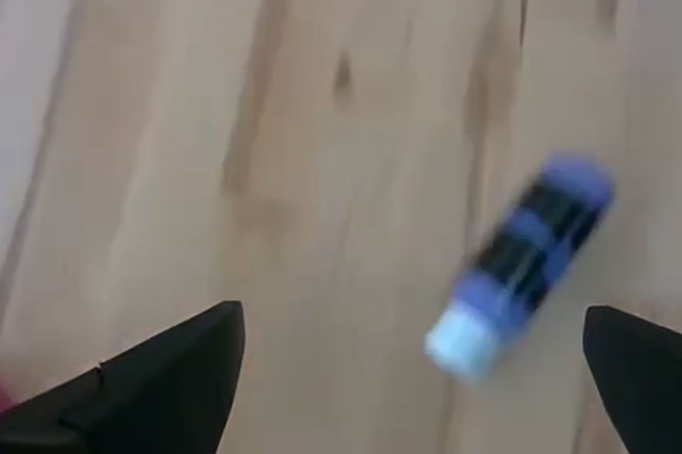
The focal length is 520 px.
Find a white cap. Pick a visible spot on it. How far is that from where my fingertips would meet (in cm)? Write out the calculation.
Where the fingertips would meet: at (417, 325), depth ≈ 11.0 cm
White cap: at (463, 342), depth ≈ 20.2 cm
Ahead = object depth - fingertip depth = 20.2 - 11.0 = 9.2 cm
Right of the fingertips ≈ 2.6 cm
Down from the fingertips ≈ 2.3 cm
Straight-line distance = √(ahead² + right² + down²) = √(9.2² + 2.6² + 2.3²) = 9.8 cm
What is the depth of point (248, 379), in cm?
23.1
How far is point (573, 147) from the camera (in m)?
0.243
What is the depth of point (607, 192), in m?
0.209
